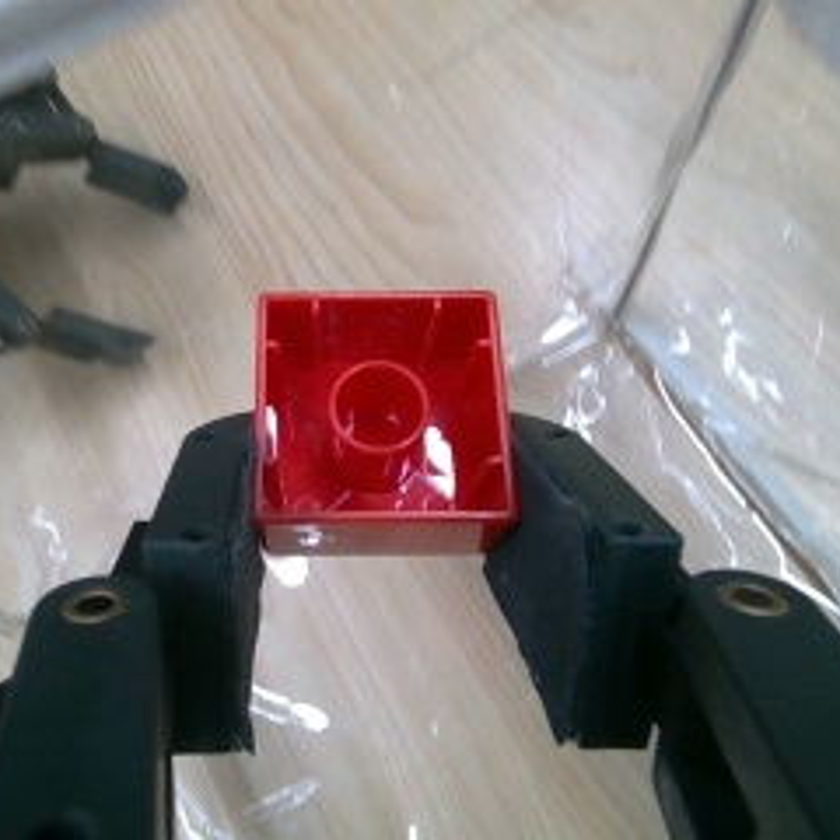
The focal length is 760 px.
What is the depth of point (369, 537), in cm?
9.5
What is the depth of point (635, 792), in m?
0.224
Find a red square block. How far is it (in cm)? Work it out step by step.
Position in the image: (379, 393)
Edge pixels: (255, 426), (507, 421)
Apparent span = √((507 − 255)² + (426 − 421)²) = 252 px
Real span ≈ 3.1 cm
Depth = focal length × real span ÷ apparent span = 760 × 3.1 ÷ 252 = 9.3 cm
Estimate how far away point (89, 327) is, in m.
0.277
